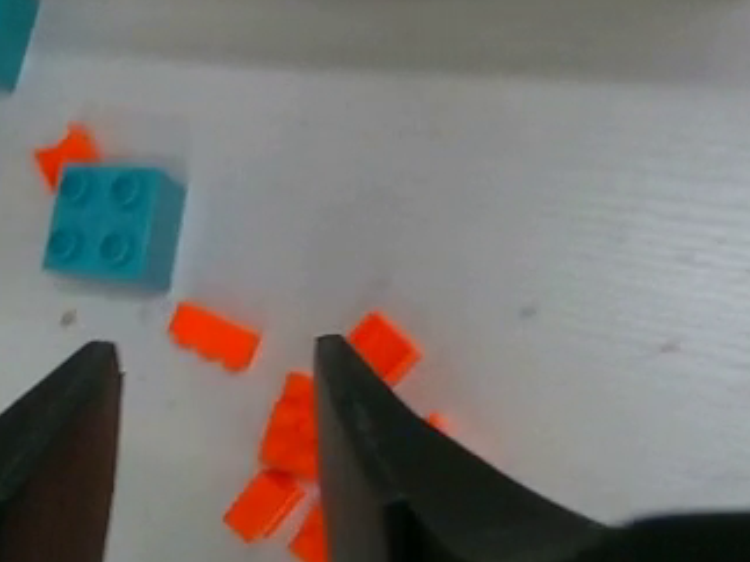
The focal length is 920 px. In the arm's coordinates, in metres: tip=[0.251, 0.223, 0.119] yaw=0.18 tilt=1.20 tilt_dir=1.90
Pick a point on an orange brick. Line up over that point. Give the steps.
Orange brick: at (272, 493)
Where the gripper would land: (363, 415)
Offset right in the picture ≈ -0.021 m
Offset up in the picture ≈ -0.019 m
Picture right, in the arm's axes = (cos(yaw), sin(yaw)) = (cos(0.18), sin(0.18)) = (0.984, 0.179)
Picture up, in the arm's axes = (-sin(yaw), cos(yaw)) = (-0.179, 0.984)
Move = offset right × picture right + offset up × picture up = -0.021 × (0.984, 0.179) + (-0.019) × (-0.179, 0.984) = (-0.017, -0.022) m
Goal = tip + move = (0.251, 0.223) + (-0.017, -0.022) = (0.234, 0.201) m
Length of the move = √((-0.017)² + (-0.022)²) = 0.028 m
Lined up before the move (within 0.02 m)? 0.028 ≥ 0.02, so no
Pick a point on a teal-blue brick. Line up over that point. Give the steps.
Teal-blue brick: at (117, 214)
Where the gripper would land: (363, 415)
Offset right in the picture ≈ -0.060 m
Offset up in the picture ≈ 0.055 m
Picture right, in the arm's axes = (cos(yaw), sin(yaw)) = (cos(0.18), sin(0.18)) = (0.984, 0.179)
Picture up, in the arm's axes = (-sin(yaw), cos(yaw)) = (-0.179, 0.984)
Move = offset right × picture right + offset up × picture up = -0.060 × (0.984, 0.179) + 0.055 × (-0.179, 0.984) = (-0.069, 0.043) m
Goal = tip + move = (0.251, 0.223) + (-0.069, 0.043) = (0.182, 0.266) m
Length of the move = √((-0.069)² + 0.043²) = 0.081 m
Lined up before the move (within 0.02 m)? 0.081 ≥ 0.02, so no
